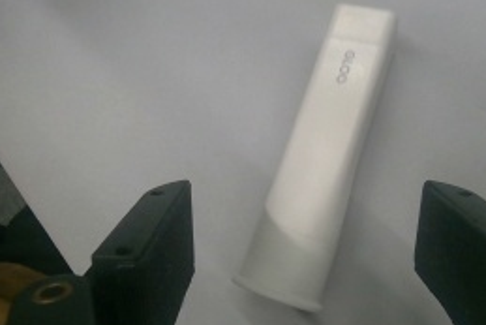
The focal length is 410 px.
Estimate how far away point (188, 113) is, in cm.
15.0
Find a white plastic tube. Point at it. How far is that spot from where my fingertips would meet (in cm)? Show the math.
Where the fingertips would meet: pixel (295, 207), depth ≈ 11.2 cm
White plastic tube: pixel (286, 267), depth ≈ 10.7 cm
Ahead = object depth - fingertip depth = 10.7 - 11.2 = -0.5 cm
Right of the fingertips ≈ -0.3 cm
Down from the fingertips ≈ 1.5 cm
Distance = √(ahead² + right² + down²) = √((-0.5)² + (-0.3)² + 1.5²) = 1.6 cm
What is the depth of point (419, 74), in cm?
13.2
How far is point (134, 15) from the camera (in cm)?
16.6
